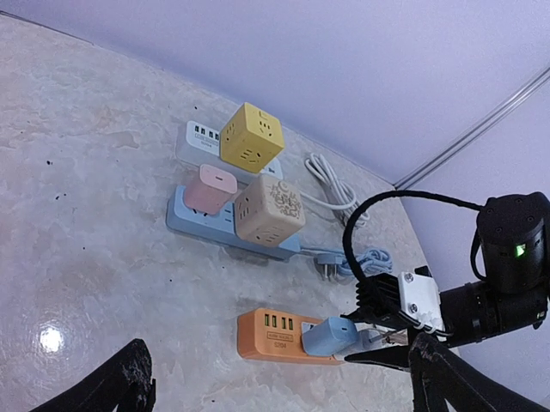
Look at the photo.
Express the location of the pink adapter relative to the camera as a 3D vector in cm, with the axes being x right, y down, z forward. -6.1, -1.9, 28.8
